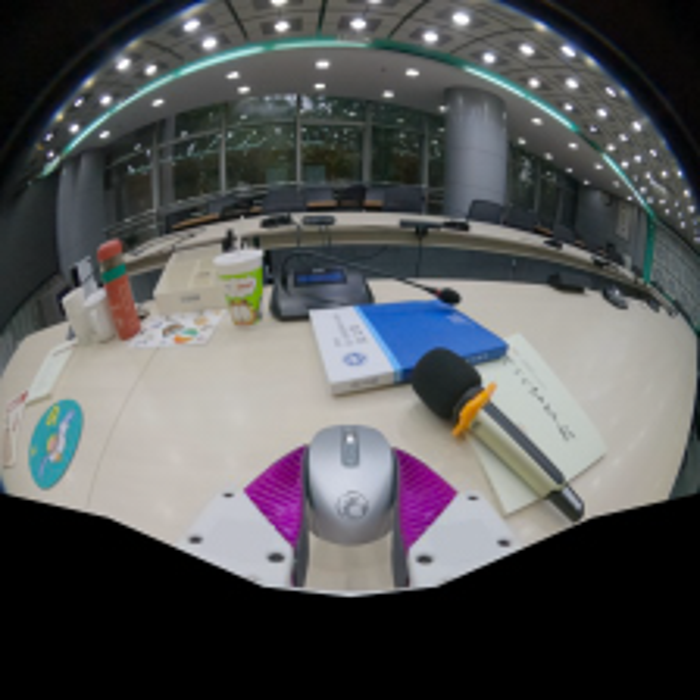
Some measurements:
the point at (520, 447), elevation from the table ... 0.047 meters
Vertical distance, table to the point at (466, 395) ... 0.056 meters
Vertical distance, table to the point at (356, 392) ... 0.000 meters
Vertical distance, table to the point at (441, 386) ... 0.058 meters
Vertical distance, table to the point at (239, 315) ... 0.032 meters
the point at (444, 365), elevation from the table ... 0.072 meters
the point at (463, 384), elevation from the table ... 0.066 meters
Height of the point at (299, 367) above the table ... 0.000 meters
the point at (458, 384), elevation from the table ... 0.065 meters
